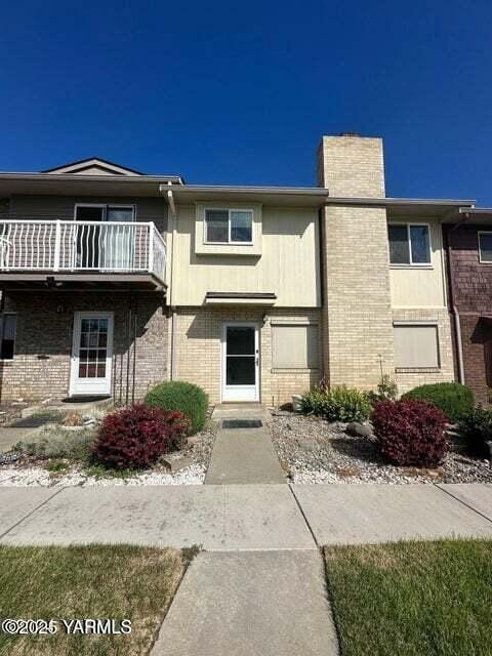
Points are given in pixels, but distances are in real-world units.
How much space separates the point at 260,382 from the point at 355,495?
5.76m

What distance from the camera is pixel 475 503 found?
3.89 m

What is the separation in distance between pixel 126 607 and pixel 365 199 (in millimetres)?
10587

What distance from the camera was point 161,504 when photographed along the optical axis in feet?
12.5

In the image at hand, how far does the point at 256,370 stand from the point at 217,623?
7788 mm

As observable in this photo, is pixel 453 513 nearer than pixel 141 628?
No

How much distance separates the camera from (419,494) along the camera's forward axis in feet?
13.6

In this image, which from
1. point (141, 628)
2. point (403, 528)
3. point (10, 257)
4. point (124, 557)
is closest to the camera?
point (141, 628)

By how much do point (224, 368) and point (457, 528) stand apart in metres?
7.12

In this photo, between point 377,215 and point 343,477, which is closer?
point 343,477

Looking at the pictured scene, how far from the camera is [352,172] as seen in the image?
33.2 feet

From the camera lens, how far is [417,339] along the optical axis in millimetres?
10133

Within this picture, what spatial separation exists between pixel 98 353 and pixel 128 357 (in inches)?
36.6

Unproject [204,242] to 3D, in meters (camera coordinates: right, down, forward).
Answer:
(-1.26, -2.59, 9.80)

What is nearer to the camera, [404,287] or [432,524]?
[432,524]

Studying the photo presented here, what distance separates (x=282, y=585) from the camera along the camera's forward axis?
2461 millimetres

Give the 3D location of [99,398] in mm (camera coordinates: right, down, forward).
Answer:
(-4143, 1992, 9180)

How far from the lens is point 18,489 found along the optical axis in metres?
4.30

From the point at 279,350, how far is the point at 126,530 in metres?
7.18

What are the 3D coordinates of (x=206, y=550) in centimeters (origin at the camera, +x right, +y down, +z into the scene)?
(-35, 200, 291)

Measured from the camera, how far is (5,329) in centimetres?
961

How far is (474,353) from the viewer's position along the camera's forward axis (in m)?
10.1

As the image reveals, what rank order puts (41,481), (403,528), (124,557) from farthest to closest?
1. (41,481)
2. (403,528)
3. (124,557)
